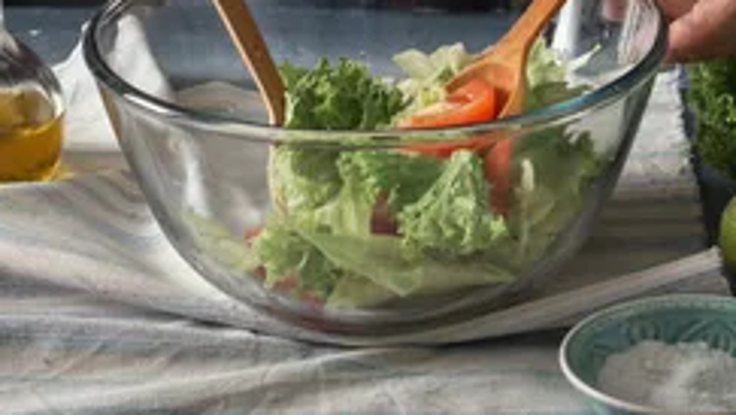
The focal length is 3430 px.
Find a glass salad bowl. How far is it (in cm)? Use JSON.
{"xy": [374, 122], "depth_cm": 150.6}
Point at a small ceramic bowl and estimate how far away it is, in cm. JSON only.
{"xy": [716, 328], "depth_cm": 141.4}
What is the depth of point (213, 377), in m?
1.409
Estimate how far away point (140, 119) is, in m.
1.438
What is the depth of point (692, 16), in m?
1.555
